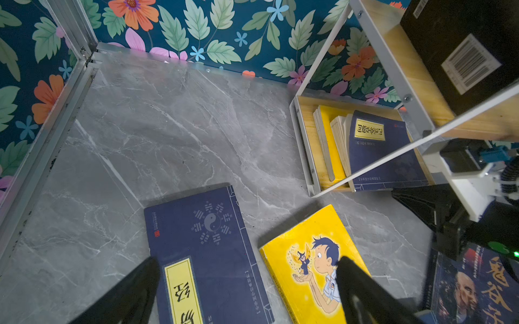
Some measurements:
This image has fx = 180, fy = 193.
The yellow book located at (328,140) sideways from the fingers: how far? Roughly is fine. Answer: Right 15 cm
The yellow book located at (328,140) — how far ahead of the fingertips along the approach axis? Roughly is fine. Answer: 25 cm
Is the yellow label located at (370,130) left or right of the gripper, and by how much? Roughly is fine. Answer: Right 23 cm
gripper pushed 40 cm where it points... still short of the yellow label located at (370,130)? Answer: Nope
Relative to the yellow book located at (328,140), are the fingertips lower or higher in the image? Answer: Lower
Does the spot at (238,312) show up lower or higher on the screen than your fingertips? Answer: Lower
